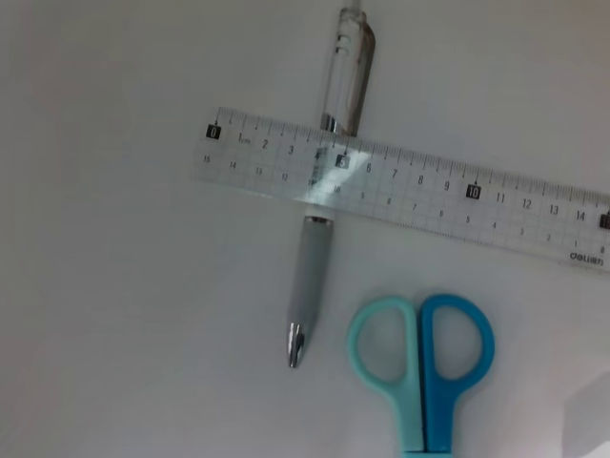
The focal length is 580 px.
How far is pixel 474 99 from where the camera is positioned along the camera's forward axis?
0.225m

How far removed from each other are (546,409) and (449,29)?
148mm

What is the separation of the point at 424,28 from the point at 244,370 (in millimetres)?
150

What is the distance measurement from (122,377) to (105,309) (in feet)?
0.088

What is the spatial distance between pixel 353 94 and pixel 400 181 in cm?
3.9

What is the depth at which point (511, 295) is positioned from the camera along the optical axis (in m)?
0.215

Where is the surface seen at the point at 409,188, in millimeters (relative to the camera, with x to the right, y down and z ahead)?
(38, -16, 221)

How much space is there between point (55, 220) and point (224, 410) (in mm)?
101

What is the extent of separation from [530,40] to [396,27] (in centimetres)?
5.2

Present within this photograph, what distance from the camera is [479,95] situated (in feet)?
0.736

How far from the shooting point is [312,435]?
0.705 feet

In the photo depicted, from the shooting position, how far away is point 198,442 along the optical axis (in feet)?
0.715

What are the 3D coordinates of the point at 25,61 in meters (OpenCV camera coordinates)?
(-0.118, -0.070, 0.241)

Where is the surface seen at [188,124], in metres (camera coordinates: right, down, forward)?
(-0.049, -0.042, 0.232)

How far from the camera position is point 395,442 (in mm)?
212

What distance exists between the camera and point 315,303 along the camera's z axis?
219 mm

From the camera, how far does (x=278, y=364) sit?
0.219 metres

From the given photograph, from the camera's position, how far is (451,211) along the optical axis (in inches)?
8.63
